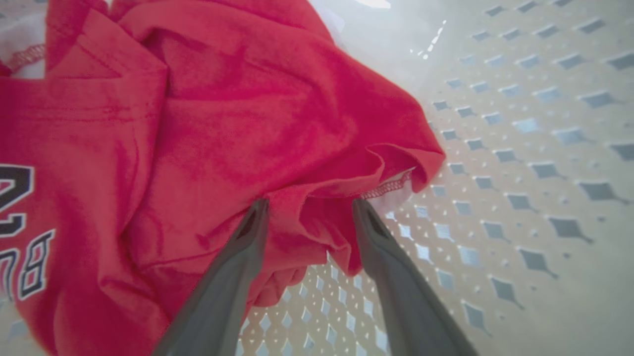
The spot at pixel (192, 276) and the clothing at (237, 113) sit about 0.068 m from each other.
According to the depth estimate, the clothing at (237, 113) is 0.096 m from the camera.
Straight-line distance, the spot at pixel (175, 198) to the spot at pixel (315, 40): 0.081 m.
